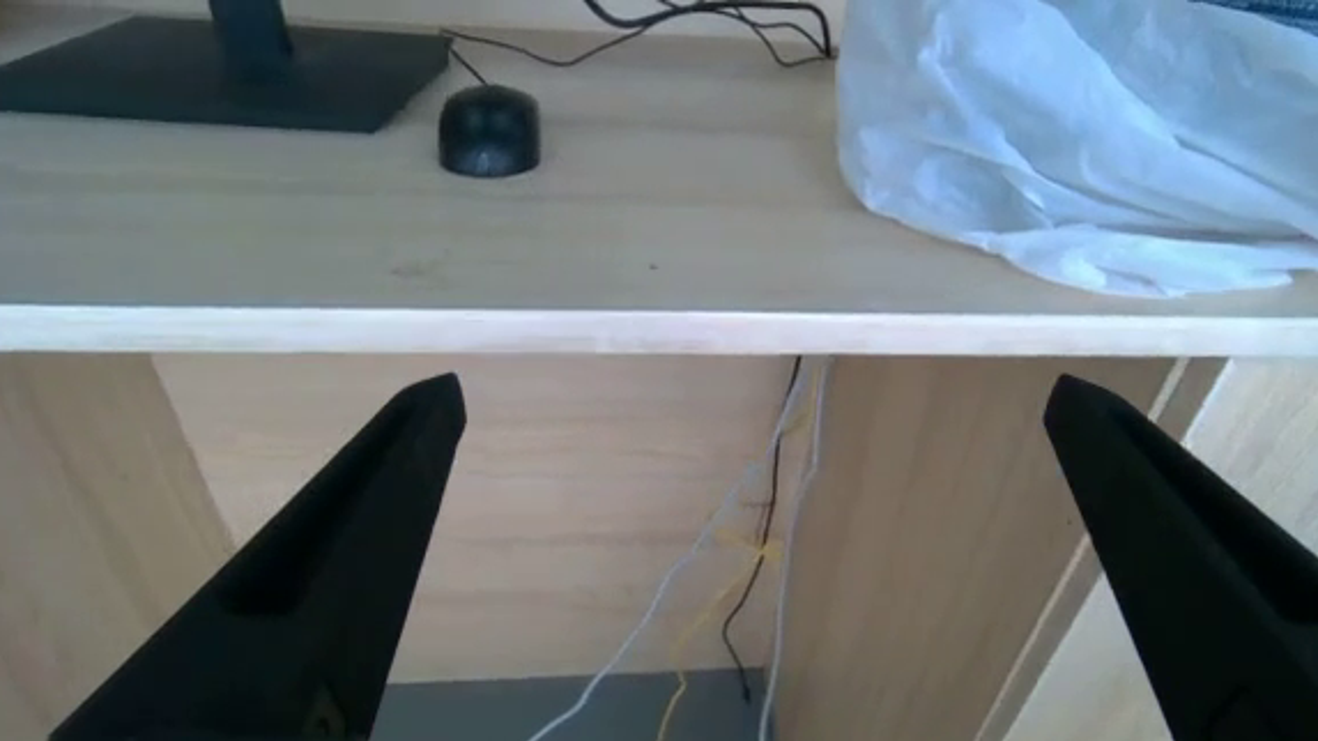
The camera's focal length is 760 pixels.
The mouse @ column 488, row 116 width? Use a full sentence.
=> In reality, the mouse @ column 488, row 116 is 4.8 centimeters wide.
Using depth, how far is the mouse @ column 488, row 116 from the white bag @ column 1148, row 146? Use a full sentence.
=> The vector from the mouse @ column 488, row 116 to the white bag @ column 1148, row 146 has a length of 29.5 centimeters.
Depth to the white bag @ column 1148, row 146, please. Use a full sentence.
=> The camera sees the white bag @ column 1148, row 146 at a depth of 28.6 centimeters.
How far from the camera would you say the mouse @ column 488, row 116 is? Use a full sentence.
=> The depth of the mouse @ column 488, row 116 is 37.3 centimeters.
